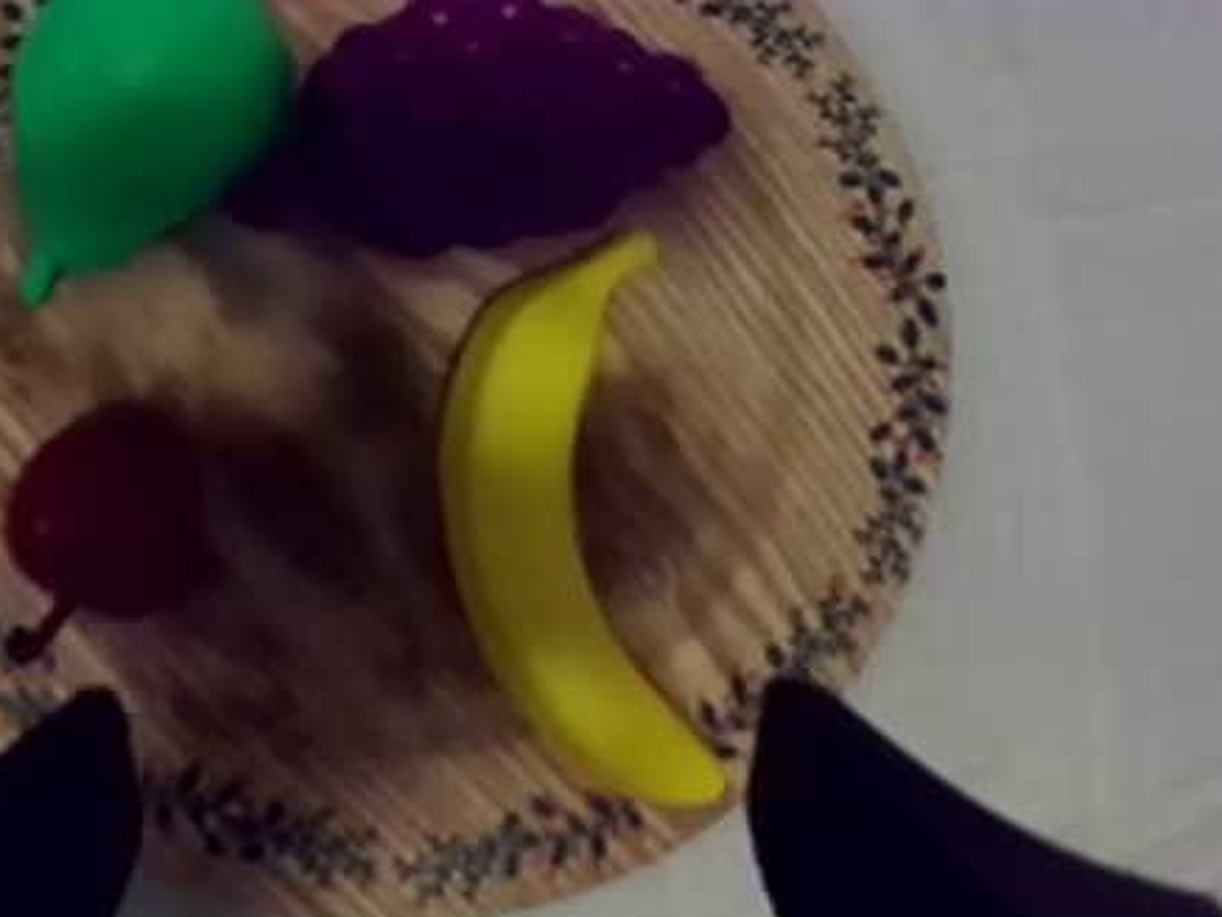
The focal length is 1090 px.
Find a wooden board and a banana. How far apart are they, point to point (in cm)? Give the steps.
Wooden board: pixel (353, 786), depth ≈ 27.9 cm
Banana: pixel (616, 733), depth ≈ 25.7 cm
Gap across the image ≈ 6.9 cm
Depth gap = 27.9 − 25.7 = 2.2 cm
Straight-line distance = √(gap across the image² + depth gap²) = √(6.9² + 2.2²) = 7.2 cm
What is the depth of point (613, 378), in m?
0.285
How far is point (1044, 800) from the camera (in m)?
0.329
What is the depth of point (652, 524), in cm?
29.0
